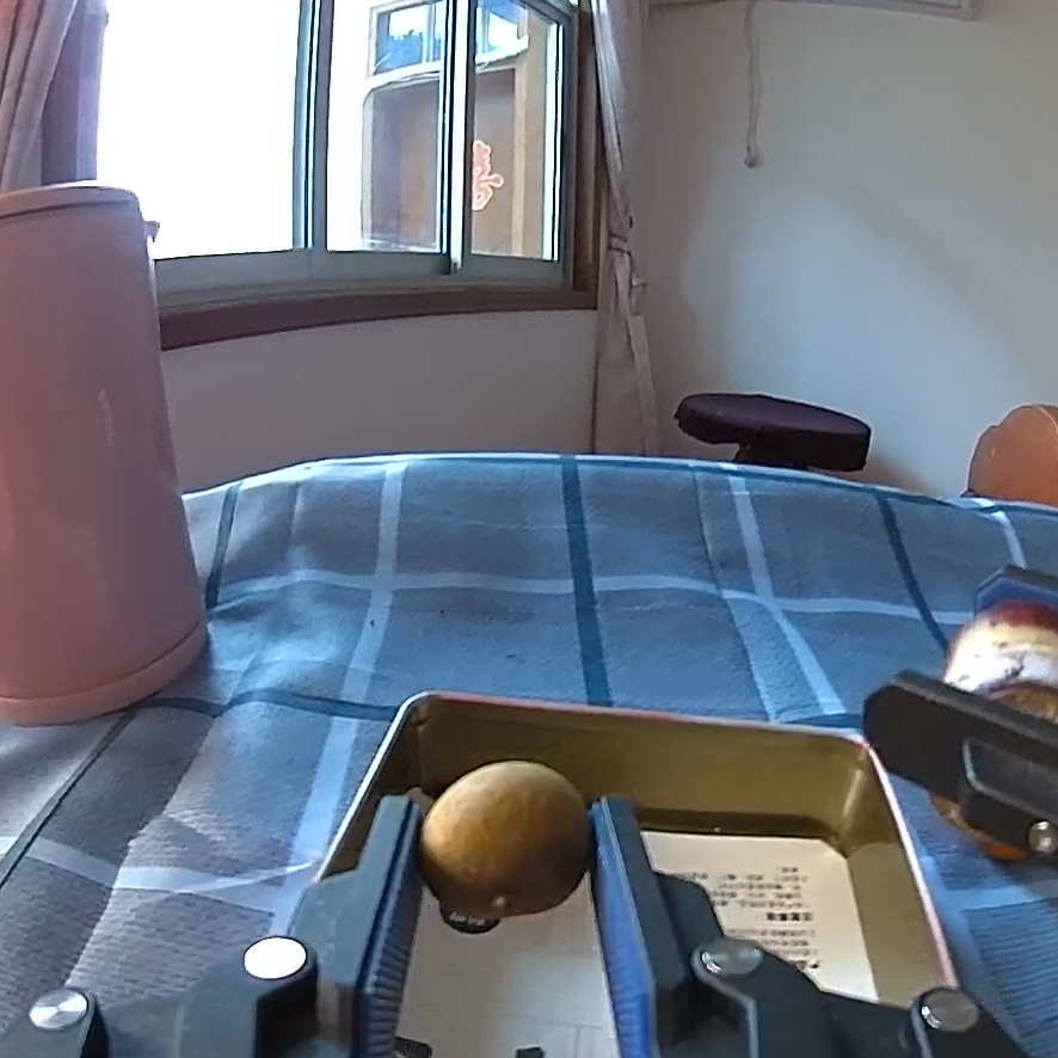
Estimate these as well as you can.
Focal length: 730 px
Q: If the robot collected items in top-down order as shown in the photo, which of the small brown fruit at x=509, y=838 or the pink kettle would be collected earlier?
A: the pink kettle
Q: Using screen coordinates where y increases downward, is the dy needed to move a cursor from the small brown fruit at x=509, y=838 to the pink kettle negative or positive?
A: negative
Q: Excluding the object nearer the left edge of the view, which one remains, the small brown fruit at x=509, y=838 or the pink kettle?
A: the small brown fruit
Q: If the gripper traveled in a straight line from the camera to each object, which trip would be shorter, the small brown fruit at x=509, y=838 or the pink kettle?
A: the small brown fruit
Q: Of the statements the pink kettle is nearer or the small brown fruit at x=509, y=838 is nearer, regarding closeness to the lens, which one is an error?
A: the pink kettle is nearer
Q: Which vertical rule-of-thirds line is the pink kettle nearer to: left or right?
A: left
